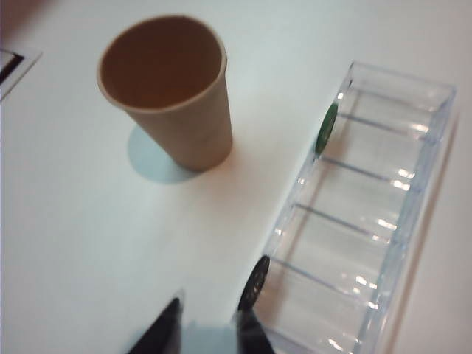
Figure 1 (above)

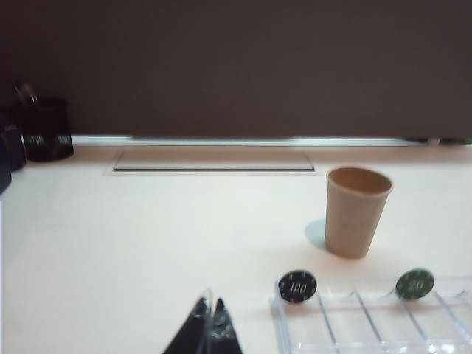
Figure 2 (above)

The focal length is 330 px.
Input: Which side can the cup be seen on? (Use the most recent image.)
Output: Right
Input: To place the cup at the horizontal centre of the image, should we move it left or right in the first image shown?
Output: Right
